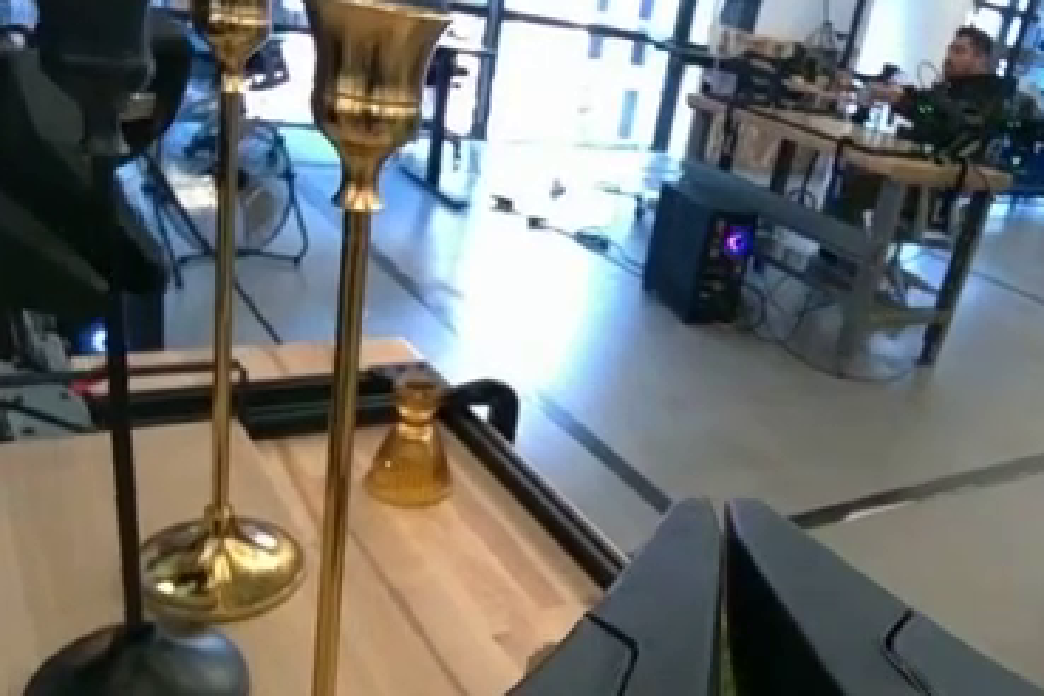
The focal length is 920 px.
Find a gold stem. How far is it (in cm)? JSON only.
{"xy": [357, 222], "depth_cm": 20.9}
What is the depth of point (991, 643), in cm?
216.4
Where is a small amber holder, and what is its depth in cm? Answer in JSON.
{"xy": [408, 476], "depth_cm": 71.9}
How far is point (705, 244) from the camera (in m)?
3.695
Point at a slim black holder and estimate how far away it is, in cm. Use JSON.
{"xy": [137, 680], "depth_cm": 29.7}
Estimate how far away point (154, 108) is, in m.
0.318
